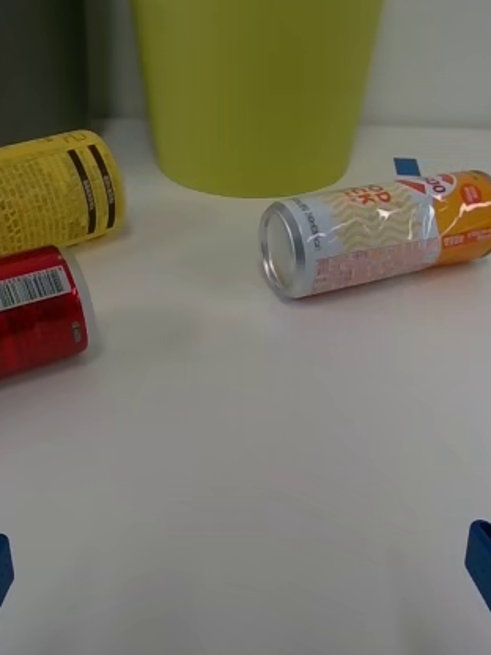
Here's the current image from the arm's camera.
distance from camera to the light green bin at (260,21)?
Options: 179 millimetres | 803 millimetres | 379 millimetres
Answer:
379 millimetres
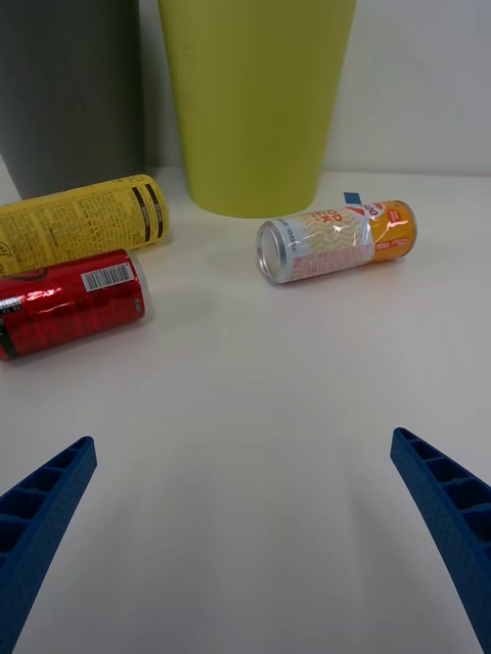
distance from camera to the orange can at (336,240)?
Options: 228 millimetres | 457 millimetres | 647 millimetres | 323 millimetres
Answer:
323 millimetres
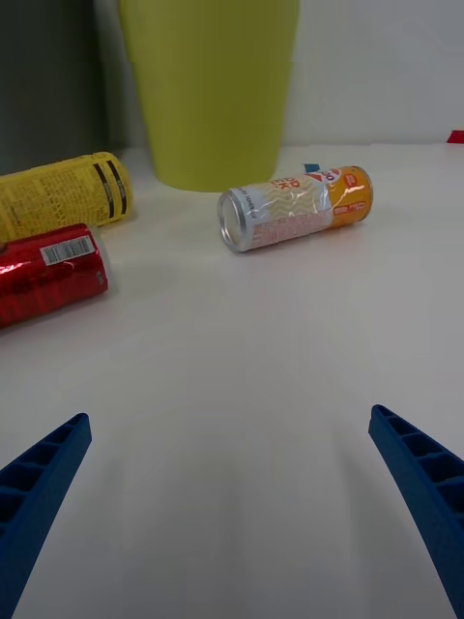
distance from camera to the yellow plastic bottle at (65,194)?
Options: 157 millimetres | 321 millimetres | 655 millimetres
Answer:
321 millimetres
